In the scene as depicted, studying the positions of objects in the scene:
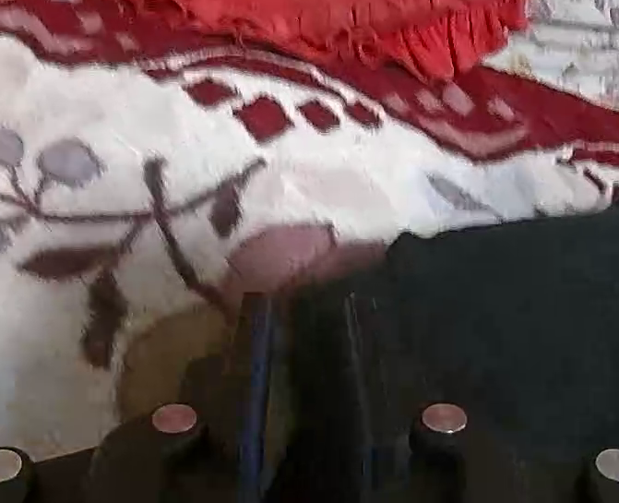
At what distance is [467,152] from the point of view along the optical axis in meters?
0.338

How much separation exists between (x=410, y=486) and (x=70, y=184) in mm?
192

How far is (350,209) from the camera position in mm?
266

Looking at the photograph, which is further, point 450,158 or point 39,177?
point 450,158

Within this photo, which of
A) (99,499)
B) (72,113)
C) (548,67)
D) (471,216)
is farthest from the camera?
(548,67)

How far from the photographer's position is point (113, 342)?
193 mm

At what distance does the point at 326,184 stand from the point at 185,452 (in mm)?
204

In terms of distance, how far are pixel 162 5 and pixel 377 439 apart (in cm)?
29.9

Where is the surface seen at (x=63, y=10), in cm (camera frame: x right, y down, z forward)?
(-13.7, -13.0, 27.2)

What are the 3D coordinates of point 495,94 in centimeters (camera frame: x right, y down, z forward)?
(13.8, -11.3, 39.0)

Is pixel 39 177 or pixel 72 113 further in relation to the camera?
pixel 72 113

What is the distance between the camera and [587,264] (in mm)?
250

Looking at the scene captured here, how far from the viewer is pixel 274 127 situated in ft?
0.922

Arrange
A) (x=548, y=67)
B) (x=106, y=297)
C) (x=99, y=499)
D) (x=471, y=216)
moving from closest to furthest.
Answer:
(x=99, y=499)
(x=106, y=297)
(x=471, y=216)
(x=548, y=67)

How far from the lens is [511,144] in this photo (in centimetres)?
35.0

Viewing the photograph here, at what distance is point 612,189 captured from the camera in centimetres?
37.8

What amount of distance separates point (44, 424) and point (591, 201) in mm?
347

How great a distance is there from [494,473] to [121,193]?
0.193m

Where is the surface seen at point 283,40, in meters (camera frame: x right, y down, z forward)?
(-0.016, -0.129, 0.332)

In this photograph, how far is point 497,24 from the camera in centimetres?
39.6

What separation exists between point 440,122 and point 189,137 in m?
0.169

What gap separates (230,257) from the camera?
22.9 cm

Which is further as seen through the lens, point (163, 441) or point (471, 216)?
point (471, 216)
